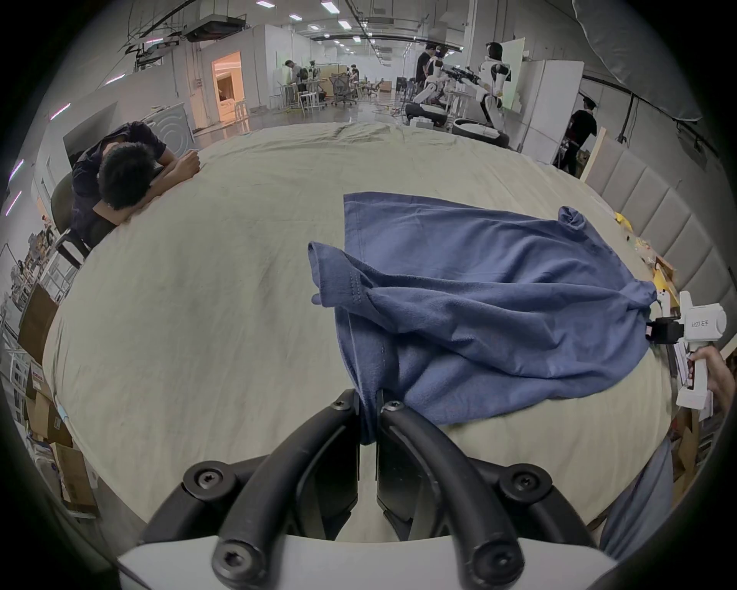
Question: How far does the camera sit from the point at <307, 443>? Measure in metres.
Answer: 0.062 m

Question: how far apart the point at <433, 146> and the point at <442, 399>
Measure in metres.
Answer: 0.665 m

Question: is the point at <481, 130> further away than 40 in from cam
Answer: yes

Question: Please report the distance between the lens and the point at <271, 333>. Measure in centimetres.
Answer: 17.7 cm

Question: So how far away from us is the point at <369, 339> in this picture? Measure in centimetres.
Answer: 13.2 cm

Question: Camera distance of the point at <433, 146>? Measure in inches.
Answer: 21.0 in

